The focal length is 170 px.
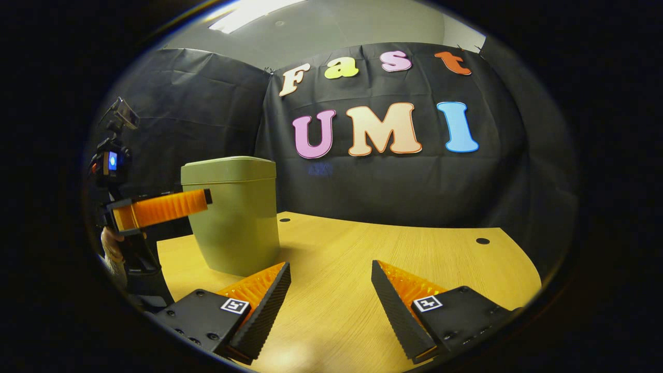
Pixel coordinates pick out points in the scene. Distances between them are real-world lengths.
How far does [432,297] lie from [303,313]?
23.6 cm

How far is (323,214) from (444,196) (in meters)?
0.646

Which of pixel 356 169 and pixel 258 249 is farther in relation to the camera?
pixel 356 169

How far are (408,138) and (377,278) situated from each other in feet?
2.509

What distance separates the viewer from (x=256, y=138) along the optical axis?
1.117 meters

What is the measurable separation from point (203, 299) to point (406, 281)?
13.4cm

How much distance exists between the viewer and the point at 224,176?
253 millimetres

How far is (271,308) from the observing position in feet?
0.282

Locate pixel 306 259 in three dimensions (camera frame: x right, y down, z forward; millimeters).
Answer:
(-55, 167, 429)

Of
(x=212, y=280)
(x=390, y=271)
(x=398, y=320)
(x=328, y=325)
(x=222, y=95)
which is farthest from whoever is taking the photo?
(x=222, y=95)

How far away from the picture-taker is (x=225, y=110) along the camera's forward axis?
2.815 ft

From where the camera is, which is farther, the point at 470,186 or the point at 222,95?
the point at 222,95

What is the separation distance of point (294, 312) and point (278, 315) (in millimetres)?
28

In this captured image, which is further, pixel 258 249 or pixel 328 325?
pixel 258 249

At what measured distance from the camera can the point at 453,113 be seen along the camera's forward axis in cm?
53.5

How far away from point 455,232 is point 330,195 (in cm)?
65.4

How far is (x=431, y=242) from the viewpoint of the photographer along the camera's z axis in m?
0.468

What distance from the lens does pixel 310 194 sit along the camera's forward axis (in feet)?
3.251

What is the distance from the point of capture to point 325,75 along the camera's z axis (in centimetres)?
84.4

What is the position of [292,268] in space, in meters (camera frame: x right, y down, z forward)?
(-0.084, 0.177, 0.381)

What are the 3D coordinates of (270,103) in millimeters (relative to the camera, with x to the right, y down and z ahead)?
(-443, -875, 1045)

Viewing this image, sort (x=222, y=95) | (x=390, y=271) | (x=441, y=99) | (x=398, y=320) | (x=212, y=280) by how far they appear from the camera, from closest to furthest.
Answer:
(x=398, y=320) → (x=390, y=271) → (x=212, y=280) → (x=441, y=99) → (x=222, y=95)

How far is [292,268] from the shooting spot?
1.241ft
